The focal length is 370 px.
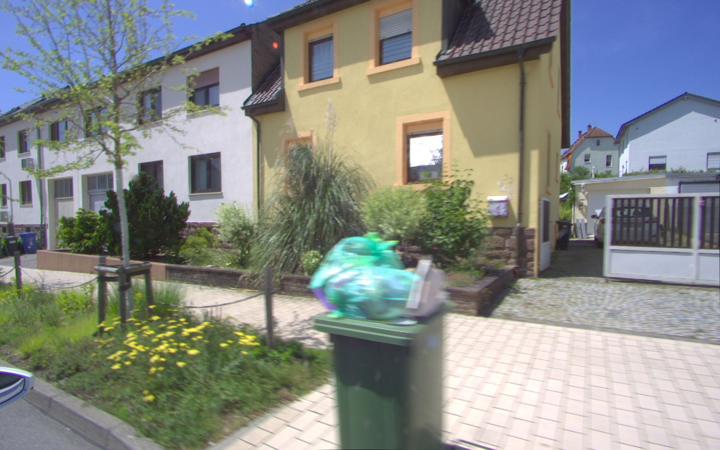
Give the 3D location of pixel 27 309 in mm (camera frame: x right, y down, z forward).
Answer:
(-5545, 1236, 6126)

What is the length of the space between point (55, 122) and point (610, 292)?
8301 mm

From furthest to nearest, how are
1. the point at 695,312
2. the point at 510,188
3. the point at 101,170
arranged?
1. the point at 101,170
2. the point at 510,188
3. the point at 695,312

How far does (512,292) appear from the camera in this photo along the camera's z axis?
6.61 meters

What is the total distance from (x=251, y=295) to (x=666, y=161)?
45.5 metres

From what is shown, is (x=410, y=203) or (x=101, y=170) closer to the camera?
(x=410, y=203)

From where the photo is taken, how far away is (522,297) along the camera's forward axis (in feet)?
20.4

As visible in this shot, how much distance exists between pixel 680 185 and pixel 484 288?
657 inches

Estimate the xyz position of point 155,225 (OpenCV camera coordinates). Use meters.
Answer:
(-5.77, -0.16, 10.36)

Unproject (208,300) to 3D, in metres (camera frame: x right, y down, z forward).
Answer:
(-2.88, 1.25, 6.99)

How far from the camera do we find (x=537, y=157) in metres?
7.48

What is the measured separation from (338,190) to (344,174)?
2.44ft

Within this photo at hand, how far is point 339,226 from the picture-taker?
25.7 ft

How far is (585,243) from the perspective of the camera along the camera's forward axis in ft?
48.9

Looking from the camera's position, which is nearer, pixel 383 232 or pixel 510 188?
pixel 383 232

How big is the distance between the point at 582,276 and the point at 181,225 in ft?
34.4

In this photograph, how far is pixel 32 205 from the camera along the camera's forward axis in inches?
825

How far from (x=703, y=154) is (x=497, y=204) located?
4190cm

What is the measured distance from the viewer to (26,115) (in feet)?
12.6

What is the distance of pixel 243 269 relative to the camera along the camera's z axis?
859 centimetres

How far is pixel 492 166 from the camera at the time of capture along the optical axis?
7939mm

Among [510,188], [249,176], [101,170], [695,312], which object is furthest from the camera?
[101,170]
